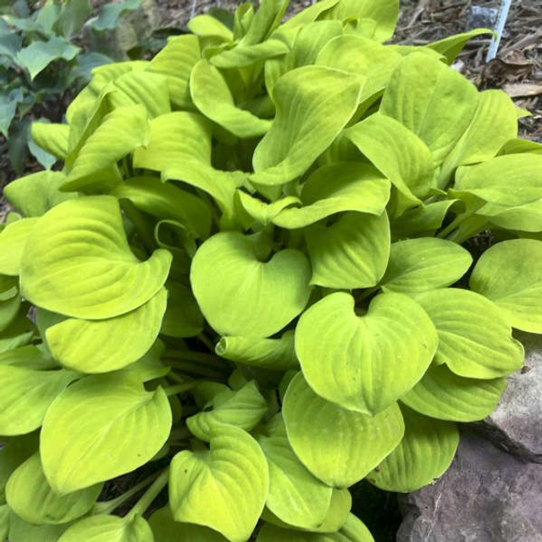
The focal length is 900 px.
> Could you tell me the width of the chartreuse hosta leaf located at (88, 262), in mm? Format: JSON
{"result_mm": 95}
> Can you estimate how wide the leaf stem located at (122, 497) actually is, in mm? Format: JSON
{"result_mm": 6}
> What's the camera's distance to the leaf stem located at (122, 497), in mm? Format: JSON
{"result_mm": 753}
